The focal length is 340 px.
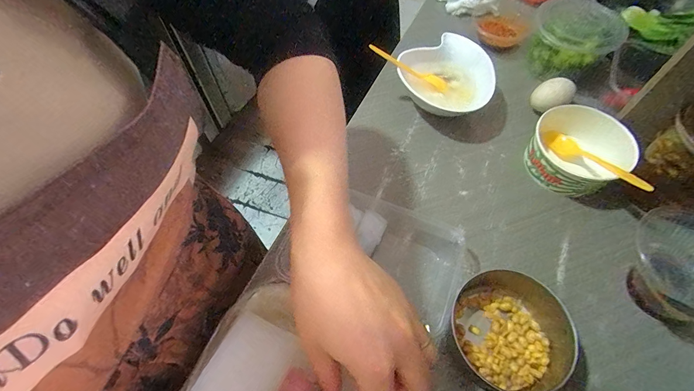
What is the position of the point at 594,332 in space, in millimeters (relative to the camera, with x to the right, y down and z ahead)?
(238, 131, 329)

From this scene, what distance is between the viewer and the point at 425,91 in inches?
17.61

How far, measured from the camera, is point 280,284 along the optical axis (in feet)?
1.089

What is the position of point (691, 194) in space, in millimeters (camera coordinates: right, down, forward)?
(339, -1, 336)

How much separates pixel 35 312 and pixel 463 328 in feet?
1.026

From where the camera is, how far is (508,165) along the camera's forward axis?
424mm

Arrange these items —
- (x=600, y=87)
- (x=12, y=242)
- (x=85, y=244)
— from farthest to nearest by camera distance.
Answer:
(x=600, y=87) → (x=85, y=244) → (x=12, y=242)

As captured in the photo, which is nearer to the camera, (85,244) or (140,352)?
(85,244)

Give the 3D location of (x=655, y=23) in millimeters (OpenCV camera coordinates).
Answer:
(477, -266, 529)

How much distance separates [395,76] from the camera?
1.462 feet

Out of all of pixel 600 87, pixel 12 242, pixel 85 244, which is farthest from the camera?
pixel 600 87

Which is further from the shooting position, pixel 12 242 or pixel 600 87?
pixel 600 87

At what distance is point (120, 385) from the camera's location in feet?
0.921

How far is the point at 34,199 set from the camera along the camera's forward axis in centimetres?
12.9

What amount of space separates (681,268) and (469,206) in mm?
194

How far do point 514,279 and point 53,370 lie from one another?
328mm

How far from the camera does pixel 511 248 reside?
1.207ft

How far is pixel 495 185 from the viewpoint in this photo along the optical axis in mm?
410

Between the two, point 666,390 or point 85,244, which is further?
point 666,390

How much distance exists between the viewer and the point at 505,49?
52.0cm

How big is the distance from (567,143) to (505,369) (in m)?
0.276

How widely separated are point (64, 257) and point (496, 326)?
0.333 meters

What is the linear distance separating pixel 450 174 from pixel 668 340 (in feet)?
0.837
